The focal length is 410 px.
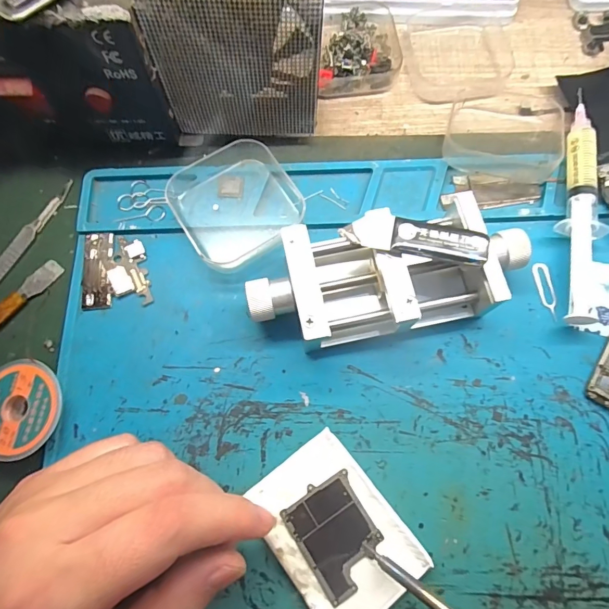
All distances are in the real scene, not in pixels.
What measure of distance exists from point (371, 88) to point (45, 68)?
0.595 feet

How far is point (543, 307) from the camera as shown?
0.704 ft

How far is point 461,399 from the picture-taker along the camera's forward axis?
0.201 meters

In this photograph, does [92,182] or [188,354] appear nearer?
[188,354]

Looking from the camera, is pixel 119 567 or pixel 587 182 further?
pixel 587 182

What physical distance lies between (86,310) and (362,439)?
0.516 feet

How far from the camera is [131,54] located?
0.180m

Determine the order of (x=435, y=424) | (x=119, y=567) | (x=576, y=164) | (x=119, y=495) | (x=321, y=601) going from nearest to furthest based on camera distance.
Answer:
1. (x=119, y=567)
2. (x=119, y=495)
3. (x=321, y=601)
4. (x=435, y=424)
5. (x=576, y=164)

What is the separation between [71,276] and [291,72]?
0.521 feet

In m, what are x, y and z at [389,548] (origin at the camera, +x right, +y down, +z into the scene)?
(0.037, 0.107, 0.178)

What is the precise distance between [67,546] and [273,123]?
0.218 meters

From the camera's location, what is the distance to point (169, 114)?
0.219m

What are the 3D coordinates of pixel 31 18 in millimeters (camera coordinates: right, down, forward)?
(-109, -114, 161)

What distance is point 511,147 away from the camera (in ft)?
0.792

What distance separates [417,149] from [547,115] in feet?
0.280

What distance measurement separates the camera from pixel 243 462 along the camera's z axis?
7.64 inches

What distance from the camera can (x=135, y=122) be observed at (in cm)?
22.0

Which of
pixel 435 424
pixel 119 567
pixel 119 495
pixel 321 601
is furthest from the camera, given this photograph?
pixel 435 424

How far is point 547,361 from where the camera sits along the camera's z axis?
0.678ft

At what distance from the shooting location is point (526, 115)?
0.837 feet

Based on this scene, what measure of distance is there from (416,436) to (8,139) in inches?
10.45

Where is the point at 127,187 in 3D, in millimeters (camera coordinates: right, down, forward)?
(-103, -68, 236)

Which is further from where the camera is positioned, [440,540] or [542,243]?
[542,243]
